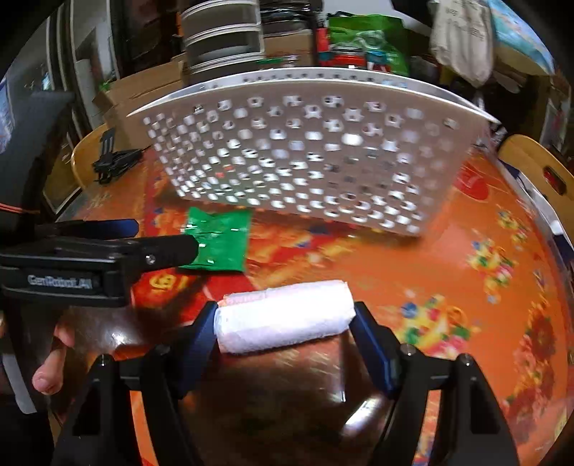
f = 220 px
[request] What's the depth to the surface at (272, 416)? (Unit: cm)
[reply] 10
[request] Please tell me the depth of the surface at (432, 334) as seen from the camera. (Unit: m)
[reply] 0.12
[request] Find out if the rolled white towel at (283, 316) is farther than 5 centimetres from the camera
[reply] Yes
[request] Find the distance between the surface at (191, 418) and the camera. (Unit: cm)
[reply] 10
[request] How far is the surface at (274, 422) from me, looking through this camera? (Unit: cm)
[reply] 10
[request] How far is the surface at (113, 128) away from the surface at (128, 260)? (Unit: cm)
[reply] 44
